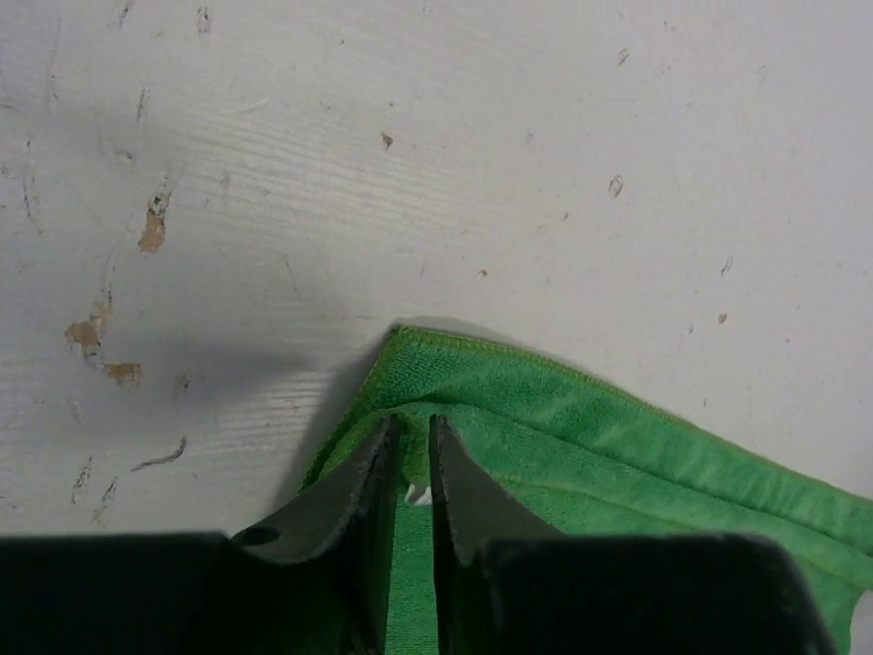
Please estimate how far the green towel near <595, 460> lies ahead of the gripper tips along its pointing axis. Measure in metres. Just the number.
0.040
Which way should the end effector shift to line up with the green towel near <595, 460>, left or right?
right
